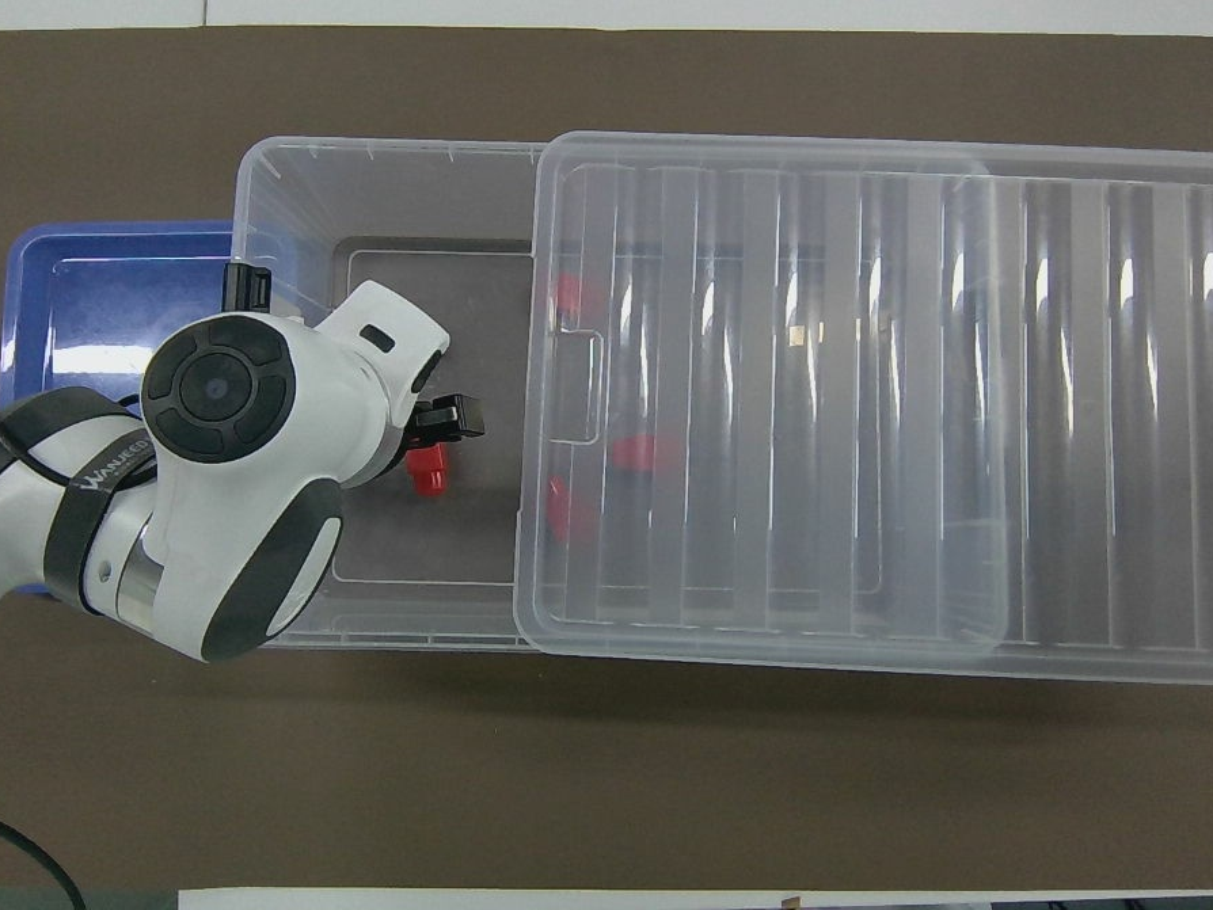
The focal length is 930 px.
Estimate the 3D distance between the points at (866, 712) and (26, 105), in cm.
96.9
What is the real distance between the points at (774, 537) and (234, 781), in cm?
52.5
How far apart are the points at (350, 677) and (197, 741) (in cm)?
14.0
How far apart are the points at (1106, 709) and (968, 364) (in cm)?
37.3
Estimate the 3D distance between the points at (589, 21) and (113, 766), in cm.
81.6
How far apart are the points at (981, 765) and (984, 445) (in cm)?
32.1
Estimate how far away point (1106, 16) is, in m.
0.905
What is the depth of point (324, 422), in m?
0.450
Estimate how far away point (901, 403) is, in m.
0.681
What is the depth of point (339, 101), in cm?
89.0
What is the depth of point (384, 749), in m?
0.823
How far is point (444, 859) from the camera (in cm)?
81.4
